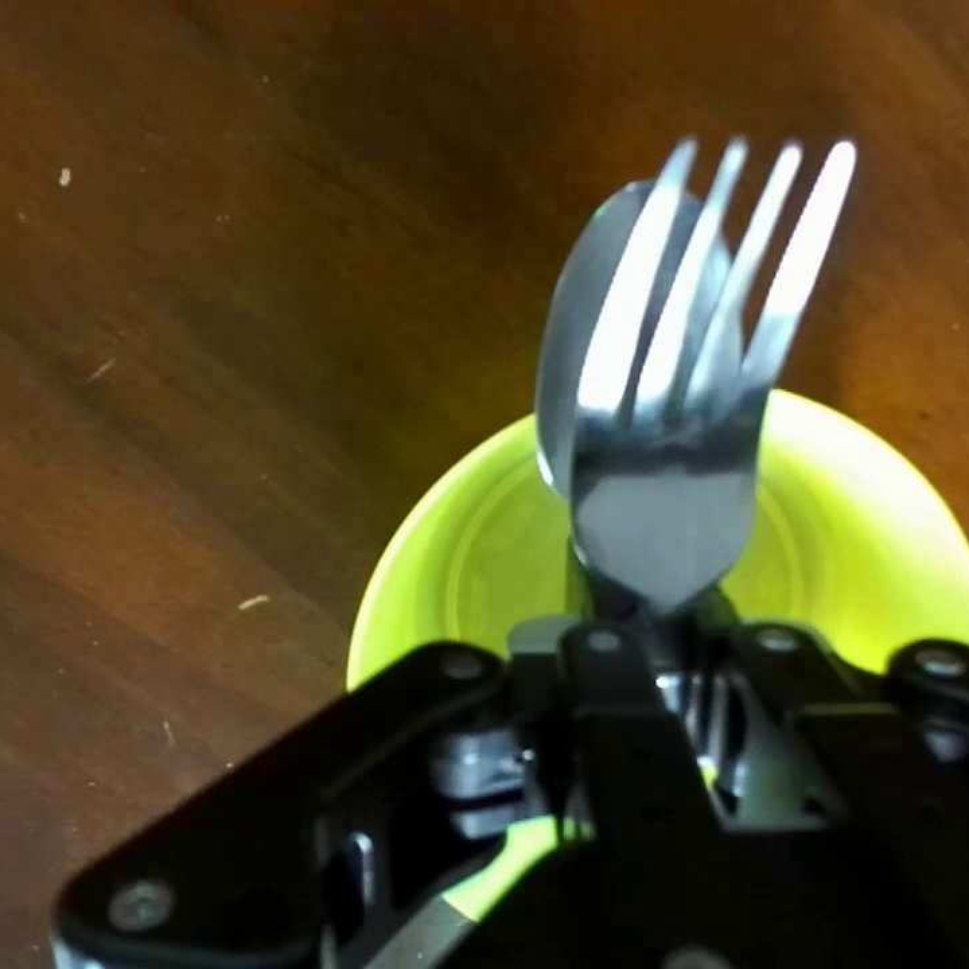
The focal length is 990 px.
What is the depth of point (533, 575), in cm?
22.8
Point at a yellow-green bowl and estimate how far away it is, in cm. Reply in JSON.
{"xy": [859, 563], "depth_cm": 20.4}
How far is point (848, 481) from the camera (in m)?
0.196
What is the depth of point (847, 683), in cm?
12.0
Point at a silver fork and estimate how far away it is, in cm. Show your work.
Position in the image: (673, 388)
Opposite edges: (593, 332), (773, 383)
Apparent size = √((773 - 593)² + (383 - 332)²) = 187 px
True size ≈ 3.0 cm
Distance = focal length × true size / apparent size = 990 × 3.0 / 187 = 15.9 cm
